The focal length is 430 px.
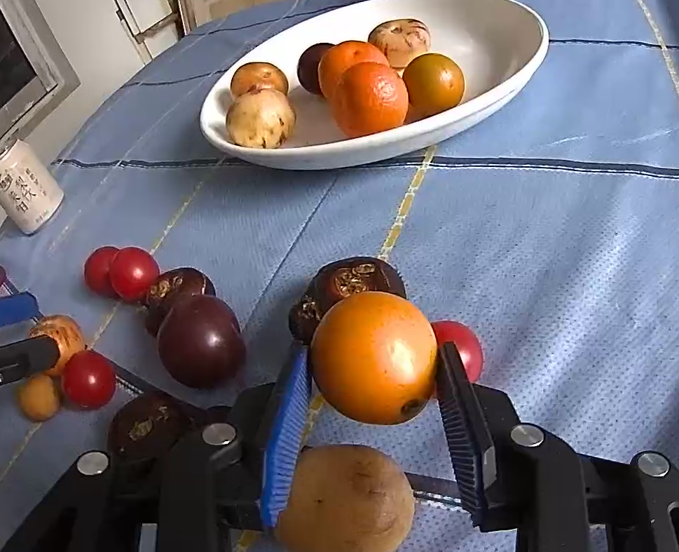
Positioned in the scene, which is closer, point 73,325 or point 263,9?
point 73,325

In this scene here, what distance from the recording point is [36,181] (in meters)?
0.346

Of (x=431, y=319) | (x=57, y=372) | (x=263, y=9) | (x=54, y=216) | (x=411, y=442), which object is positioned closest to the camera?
(x=411, y=442)

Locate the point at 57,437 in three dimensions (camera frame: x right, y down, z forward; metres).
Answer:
(-0.158, 0.092, 0.191)

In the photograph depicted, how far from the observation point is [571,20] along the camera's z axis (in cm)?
29.4

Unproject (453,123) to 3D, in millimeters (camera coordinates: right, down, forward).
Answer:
(55, -74, 196)

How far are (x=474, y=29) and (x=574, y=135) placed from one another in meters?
0.155

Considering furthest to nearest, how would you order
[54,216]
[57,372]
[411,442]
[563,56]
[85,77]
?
[85,77] → [54,216] → [563,56] → [57,372] → [411,442]

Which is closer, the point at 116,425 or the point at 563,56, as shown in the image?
the point at 116,425

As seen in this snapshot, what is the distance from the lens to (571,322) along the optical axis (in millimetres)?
145

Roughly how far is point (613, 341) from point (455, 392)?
86 mm

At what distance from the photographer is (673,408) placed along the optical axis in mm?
110

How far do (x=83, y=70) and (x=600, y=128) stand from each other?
1540 mm

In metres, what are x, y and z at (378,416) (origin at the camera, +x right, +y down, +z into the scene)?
(0.009, 0.036, 0.105)

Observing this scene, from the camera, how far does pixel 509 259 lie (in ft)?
0.568

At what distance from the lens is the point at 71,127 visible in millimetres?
1189

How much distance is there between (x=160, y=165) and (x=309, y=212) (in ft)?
0.607

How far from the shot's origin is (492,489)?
66mm

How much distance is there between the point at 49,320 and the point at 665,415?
302 millimetres

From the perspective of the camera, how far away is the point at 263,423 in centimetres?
8.4

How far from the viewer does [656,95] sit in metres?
0.202

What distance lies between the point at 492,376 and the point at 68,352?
0.217 m
